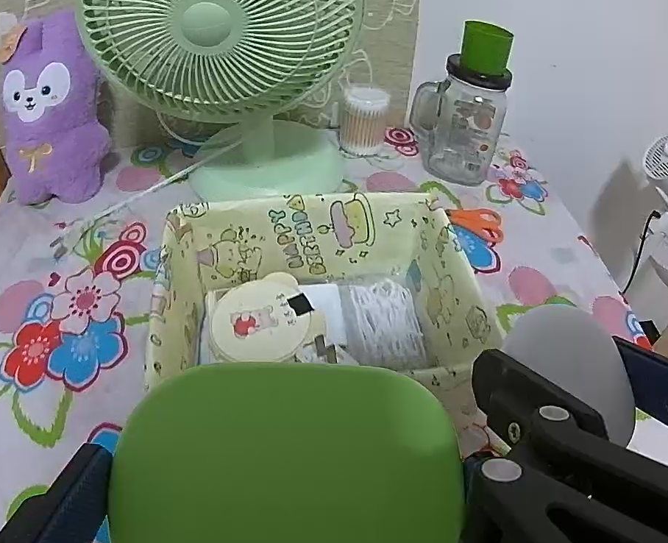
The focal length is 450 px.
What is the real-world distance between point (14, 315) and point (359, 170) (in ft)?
1.302

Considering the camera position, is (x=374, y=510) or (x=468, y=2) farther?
(x=468, y=2)

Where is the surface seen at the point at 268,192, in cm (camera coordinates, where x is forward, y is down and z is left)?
(45.2, -8.1, 6.5)

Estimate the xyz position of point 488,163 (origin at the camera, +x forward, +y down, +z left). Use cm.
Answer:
(48.6, -12.5, -17.6)

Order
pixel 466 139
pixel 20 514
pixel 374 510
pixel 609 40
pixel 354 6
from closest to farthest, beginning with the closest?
pixel 20 514, pixel 374 510, pixel 354 6, pixel 466 139, pixel 609 40

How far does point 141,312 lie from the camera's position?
0.356 meters

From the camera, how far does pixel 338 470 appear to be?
9.8cm

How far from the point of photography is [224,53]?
0.289 m

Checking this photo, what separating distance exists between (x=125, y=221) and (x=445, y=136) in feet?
1.162

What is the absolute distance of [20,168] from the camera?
41.1cm

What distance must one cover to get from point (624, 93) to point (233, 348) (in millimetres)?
736

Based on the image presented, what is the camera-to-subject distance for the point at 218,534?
0.088 metres

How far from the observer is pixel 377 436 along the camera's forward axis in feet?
0.342

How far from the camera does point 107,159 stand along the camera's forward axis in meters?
0.518

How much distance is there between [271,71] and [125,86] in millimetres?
128

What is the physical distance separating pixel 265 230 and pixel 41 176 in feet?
0.977

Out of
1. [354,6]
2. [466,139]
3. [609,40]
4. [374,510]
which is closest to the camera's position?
[374,510]

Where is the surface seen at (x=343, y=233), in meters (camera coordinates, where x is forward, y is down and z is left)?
(0.337, -0.028, -0.008)

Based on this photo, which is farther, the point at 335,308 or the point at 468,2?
the point at 468,2

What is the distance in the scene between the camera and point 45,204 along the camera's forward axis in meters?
0.454

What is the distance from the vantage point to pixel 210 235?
31.8cm

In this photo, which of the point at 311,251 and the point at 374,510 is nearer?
the point at 374,510

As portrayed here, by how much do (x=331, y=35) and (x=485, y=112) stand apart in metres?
0.213
